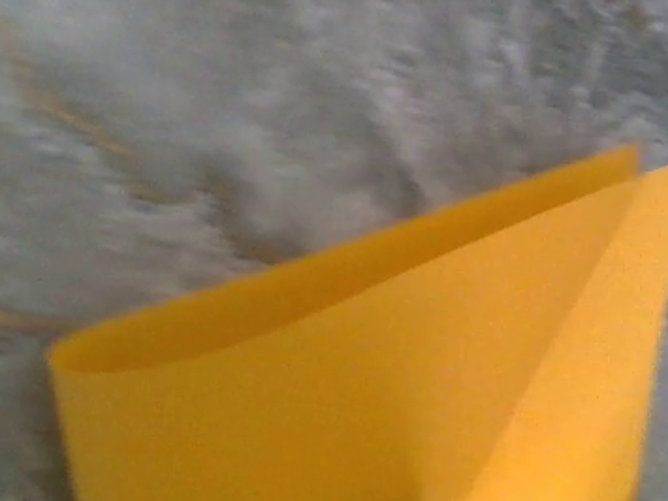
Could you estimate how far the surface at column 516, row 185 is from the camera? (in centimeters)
The camera is 9.8 centimeters from the surface at column 516, row 185.
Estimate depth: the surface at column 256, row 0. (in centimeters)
6.9 centimeters, roughly.
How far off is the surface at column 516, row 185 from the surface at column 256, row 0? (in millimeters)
44 millimeters or so.
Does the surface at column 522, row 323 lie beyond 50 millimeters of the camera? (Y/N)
Y.
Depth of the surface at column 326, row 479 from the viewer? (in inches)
3.2 inches from the camera.
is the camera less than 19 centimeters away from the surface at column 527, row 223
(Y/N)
Y.
